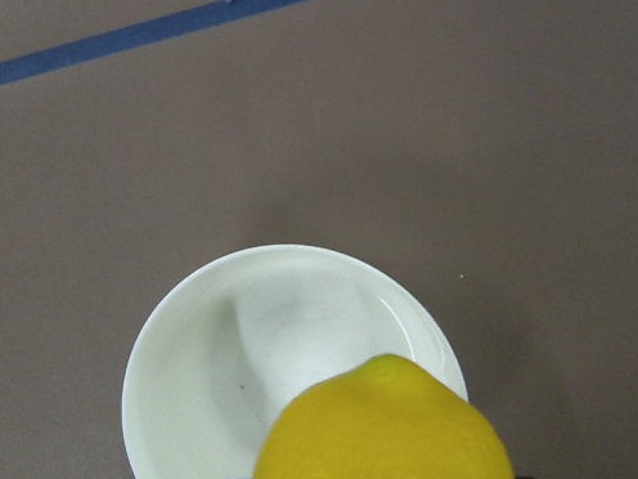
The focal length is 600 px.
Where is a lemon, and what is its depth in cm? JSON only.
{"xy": [381, 424], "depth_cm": 13.8}
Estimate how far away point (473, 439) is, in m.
0.14
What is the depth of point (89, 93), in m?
0.26
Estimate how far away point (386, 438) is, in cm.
13.4
